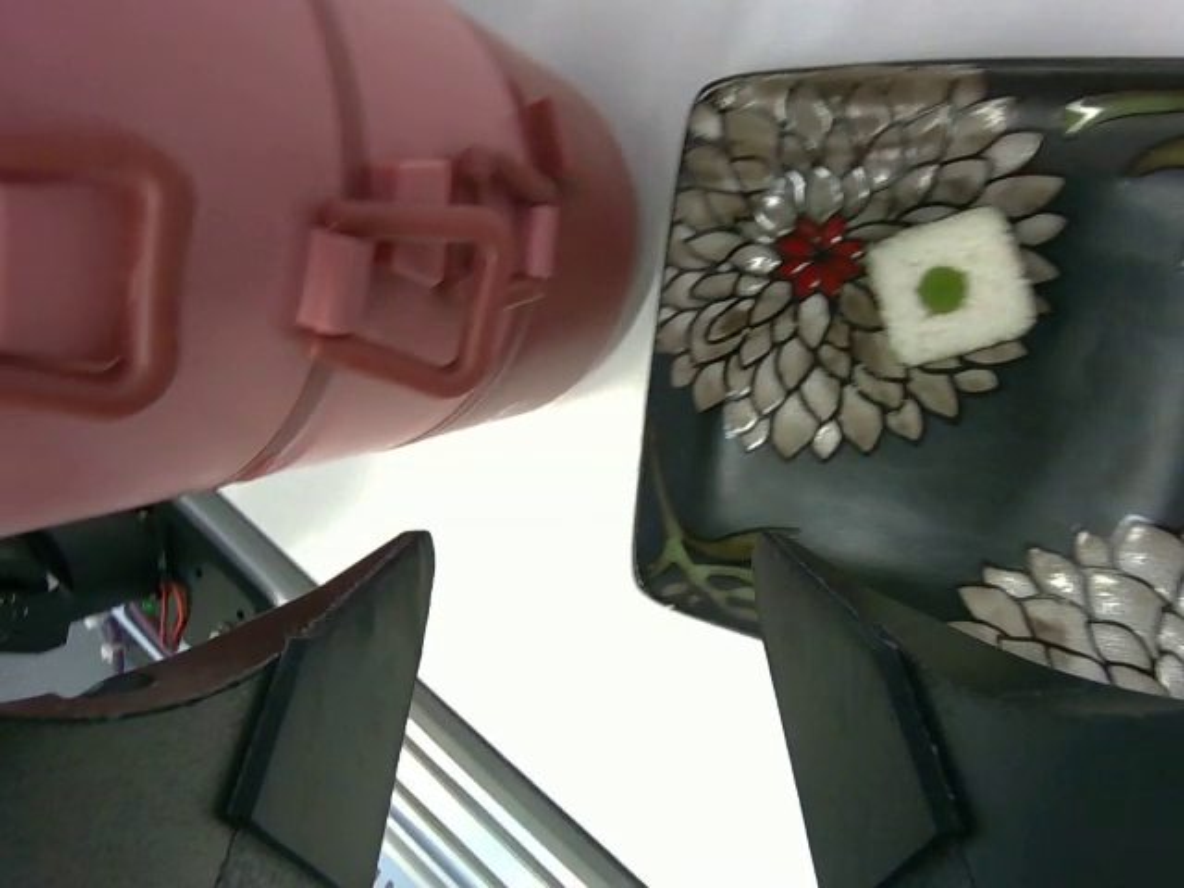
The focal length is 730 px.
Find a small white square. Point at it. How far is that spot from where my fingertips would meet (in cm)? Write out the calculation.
Where the fingertips would meet: at (590, 546), depth ≈ 14.9 cm
Small white square: at (972, 245), depth ≈ 20.9 cm
Ahead = object depth - fingertip depth = 20.9 - 14.9 = 6.0 cm
Right of the fingertips ≈ 11.0 cm
Down from the fingertips ≈ -7.9 cm
Straight-line distance = √(ahead² + right² + down²) = √(6.0² + 11.0² + (-7.9)²) = 14.8 cm
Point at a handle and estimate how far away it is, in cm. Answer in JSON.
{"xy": [117, 161], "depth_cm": 9.2}
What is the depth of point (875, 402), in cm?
24.9
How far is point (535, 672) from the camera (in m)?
0.34
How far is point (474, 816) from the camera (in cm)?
37.6
